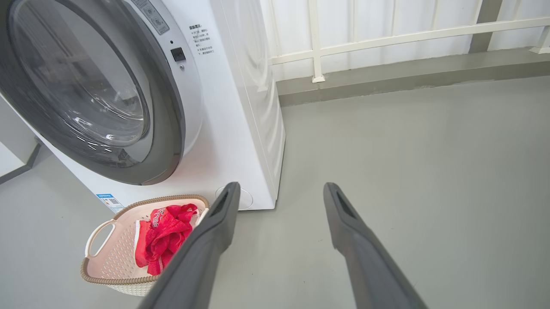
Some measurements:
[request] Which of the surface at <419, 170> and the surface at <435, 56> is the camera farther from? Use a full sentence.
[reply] Of the two, the surface at <419, 170> and the surface at <435, 56>, the farther is the surface at <435, 56>.
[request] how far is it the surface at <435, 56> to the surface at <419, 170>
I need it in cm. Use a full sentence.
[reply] The surface at <435, 56> and the surface at <419, 170> are 96.6 cm apart.
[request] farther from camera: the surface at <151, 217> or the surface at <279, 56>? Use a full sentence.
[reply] Depth comparison of the surface at <151, 217> and the surface at <279, 56>: the farther is the surface at <279, 56>.
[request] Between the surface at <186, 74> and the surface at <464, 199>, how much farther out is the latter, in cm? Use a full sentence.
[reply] Compared with the surface at <186, 74>, the surface at <464, 199> is farther from the lens by 13.8 cm.
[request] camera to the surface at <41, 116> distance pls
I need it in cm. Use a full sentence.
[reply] Looking through the camera, the surface at <41, 116> is about 45.9 cm away.
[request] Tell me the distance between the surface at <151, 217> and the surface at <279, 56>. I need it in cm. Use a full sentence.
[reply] In the real scene, the surface at <151, 217> and the surface at <279, 56> are separated by 104.1 cm, point to point.
